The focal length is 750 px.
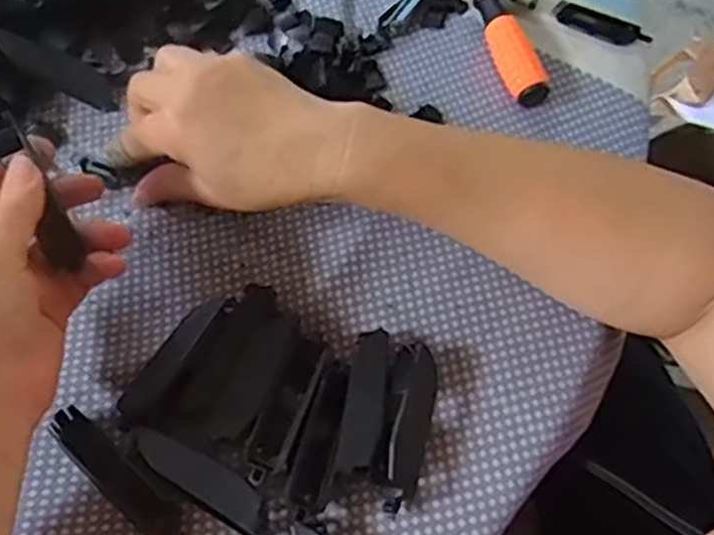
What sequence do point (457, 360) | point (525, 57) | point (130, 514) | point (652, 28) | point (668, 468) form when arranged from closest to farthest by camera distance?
point (130, 514) → point (457, 360) → point (525, 57) → point (668, 468) → point (652, 28)

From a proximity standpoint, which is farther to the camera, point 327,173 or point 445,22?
point 445,22

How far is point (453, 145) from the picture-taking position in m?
0.349

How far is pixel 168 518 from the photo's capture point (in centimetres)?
32.4

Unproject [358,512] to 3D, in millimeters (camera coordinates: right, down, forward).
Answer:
(0, 109, 336)

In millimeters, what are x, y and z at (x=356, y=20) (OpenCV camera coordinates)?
(-2, -155, 464)

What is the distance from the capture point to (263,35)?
1.479ft

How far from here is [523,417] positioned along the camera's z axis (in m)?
0.362

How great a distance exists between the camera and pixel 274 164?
0.338 m

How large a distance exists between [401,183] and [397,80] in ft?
0.423

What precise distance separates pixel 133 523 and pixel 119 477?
0.067 ft

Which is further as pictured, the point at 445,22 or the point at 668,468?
the point at 668,468

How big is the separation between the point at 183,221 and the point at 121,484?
13.8 centimetres

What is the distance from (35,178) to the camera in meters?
0.303

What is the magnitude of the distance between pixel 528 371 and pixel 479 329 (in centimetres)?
3.1

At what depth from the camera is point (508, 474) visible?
1.149ft

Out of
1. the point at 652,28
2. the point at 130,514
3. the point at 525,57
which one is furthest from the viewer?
the point at 652,28

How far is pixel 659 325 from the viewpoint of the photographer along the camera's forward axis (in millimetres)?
365

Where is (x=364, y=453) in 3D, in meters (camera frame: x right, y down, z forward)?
(0.002, 0.081, 0.328)

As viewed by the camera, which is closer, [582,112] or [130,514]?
[130,514]

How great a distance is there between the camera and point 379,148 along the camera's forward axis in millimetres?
337

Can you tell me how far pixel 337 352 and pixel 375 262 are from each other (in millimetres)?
53

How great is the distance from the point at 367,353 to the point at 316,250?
0.217ft
